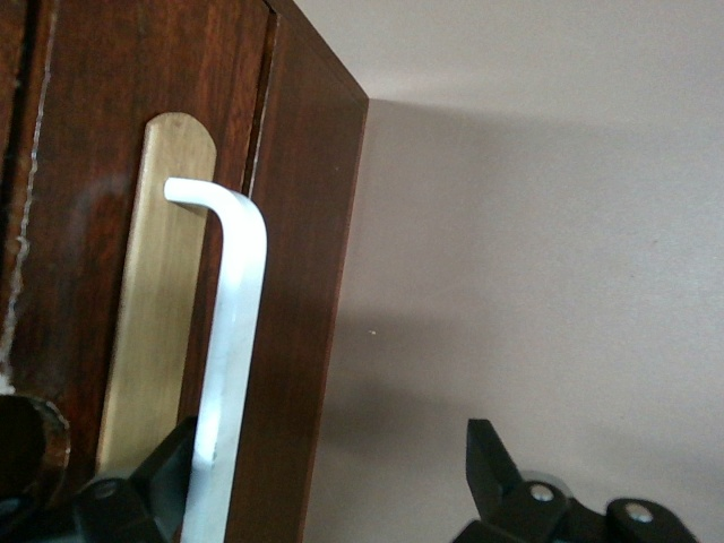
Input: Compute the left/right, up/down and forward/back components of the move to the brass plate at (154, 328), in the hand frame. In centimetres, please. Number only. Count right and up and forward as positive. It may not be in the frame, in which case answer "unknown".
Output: [-5.6, +4.8, -2.3]
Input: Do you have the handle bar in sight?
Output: Yes
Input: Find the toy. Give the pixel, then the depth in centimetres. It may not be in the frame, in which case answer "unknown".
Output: unknown
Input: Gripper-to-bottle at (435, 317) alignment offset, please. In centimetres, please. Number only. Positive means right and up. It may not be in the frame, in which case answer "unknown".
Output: unknown
